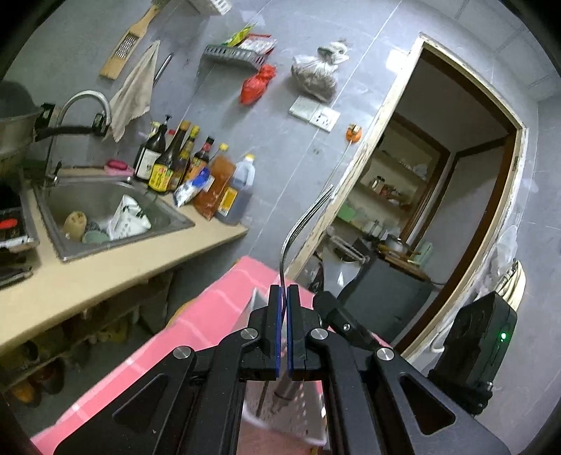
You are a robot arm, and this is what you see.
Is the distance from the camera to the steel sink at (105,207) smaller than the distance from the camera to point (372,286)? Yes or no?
Yes.
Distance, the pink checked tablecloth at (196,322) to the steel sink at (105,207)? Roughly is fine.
~556 millimetres.
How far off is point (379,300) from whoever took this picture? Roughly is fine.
~1115 millimetres.
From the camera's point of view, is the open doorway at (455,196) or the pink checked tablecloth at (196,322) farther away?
The open doorway.
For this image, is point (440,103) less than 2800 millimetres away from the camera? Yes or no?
Yes.
